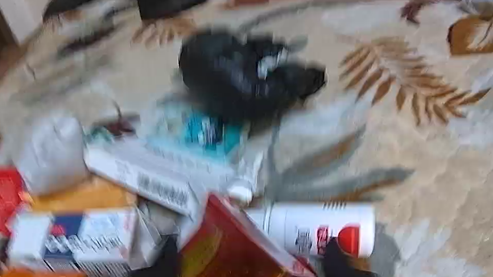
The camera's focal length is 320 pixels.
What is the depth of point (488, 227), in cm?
16.0
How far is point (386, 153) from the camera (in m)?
0.214
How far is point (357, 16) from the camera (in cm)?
38.4
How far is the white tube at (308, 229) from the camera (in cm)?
17.6
